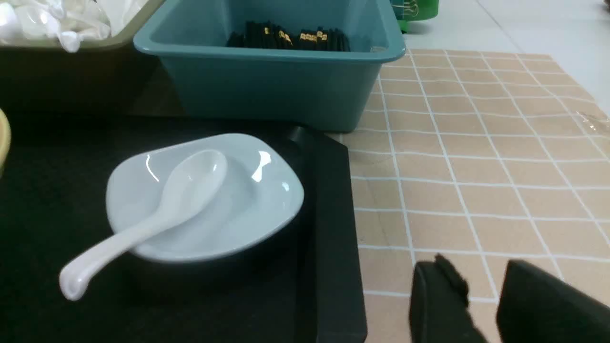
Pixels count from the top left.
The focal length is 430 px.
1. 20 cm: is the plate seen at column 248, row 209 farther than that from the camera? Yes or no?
Yes
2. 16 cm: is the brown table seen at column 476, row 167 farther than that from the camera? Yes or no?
Yes
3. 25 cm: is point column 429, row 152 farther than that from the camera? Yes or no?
Yes
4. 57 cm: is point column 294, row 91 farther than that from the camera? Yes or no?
No
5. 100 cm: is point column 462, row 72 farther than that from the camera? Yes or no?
No
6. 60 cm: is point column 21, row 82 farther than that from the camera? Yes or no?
No
